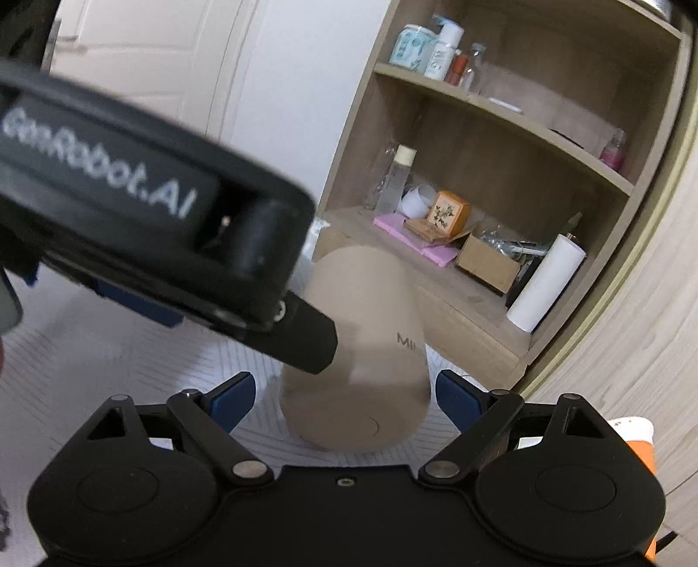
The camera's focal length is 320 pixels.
Input: Let me know the depth of point (234, 346). I need it in m.
Output: 0.201 m
Input: Depth to the beige cup at (362, 371), please. I need it in m. Write 'skip' for anything that's not in the picture.
Output: 0.106 m
Input: What's the range from the camera to point (546, 285) (m)?
Output: 0.466 m
